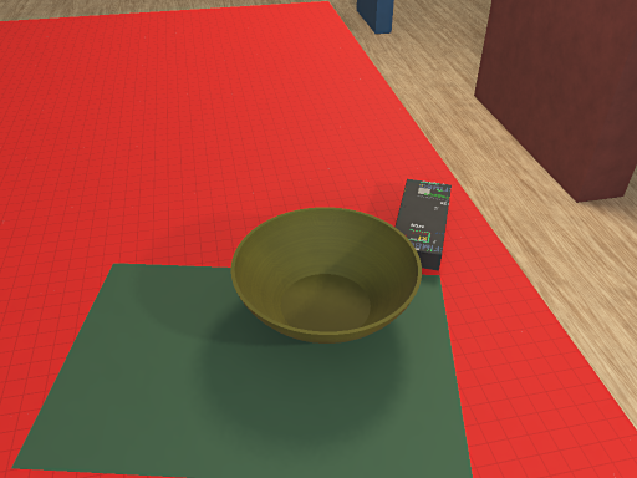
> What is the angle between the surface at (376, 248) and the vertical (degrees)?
36
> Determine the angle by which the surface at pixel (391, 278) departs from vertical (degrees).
40
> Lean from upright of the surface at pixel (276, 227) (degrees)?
23
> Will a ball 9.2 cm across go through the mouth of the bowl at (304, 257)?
yep
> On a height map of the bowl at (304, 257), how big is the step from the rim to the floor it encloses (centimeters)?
6.4
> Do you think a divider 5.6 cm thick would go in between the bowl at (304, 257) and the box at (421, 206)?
nope
